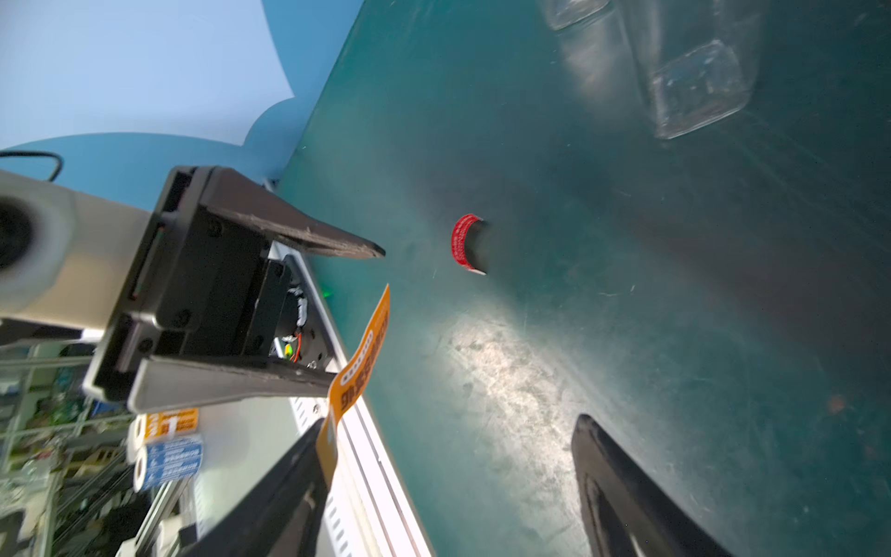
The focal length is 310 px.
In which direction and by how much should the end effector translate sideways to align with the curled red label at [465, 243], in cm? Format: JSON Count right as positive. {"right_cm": 1.7}
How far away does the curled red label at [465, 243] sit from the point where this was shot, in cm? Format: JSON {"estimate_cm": 30.8}
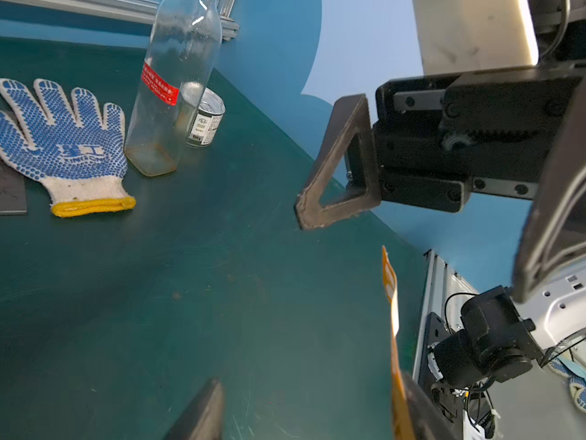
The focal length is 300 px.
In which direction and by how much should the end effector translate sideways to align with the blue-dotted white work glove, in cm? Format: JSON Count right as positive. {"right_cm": -27.0}
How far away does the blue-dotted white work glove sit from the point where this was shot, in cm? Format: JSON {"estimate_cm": 34.2}
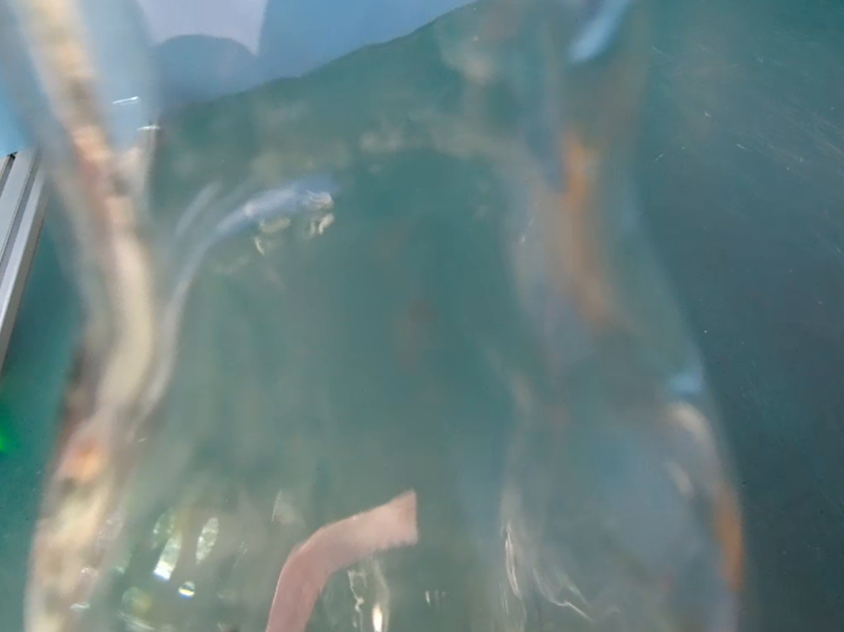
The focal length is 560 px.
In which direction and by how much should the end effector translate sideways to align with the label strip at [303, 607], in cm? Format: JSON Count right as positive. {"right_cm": -4.6}
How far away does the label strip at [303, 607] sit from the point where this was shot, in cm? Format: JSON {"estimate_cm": 23.2}
